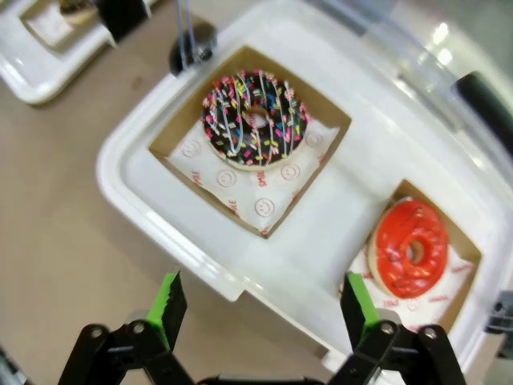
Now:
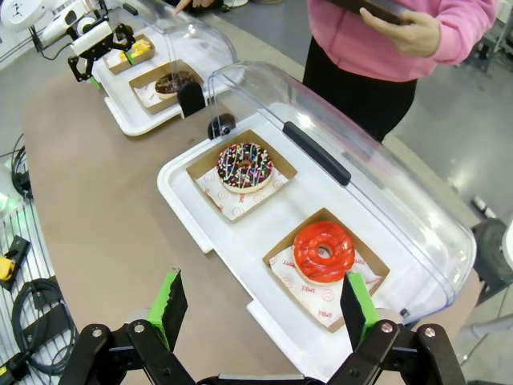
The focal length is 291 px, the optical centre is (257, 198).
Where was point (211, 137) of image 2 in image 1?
[176, 71]
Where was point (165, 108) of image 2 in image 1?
[82, 38]
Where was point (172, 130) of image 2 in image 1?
[101, 71]
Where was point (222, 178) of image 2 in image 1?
[224, 152]
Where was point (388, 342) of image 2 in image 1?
on the gripper
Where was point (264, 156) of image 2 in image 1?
[289, 94]
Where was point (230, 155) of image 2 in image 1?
[227, 102]
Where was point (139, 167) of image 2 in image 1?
[61, 155]
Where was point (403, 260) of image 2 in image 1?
[483, 227]
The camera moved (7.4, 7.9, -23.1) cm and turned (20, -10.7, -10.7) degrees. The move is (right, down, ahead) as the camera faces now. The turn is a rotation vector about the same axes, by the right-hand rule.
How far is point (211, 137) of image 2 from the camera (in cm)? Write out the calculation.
Match in image 1: (176, 71)
Lens distortion: too large to triangulate
Depth ~ 50.7 cm
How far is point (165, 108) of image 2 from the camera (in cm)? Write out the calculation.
Match in image 1: (82, 38)
Lens distortion: too large to triangulate
Depth ~ 59.3 cm
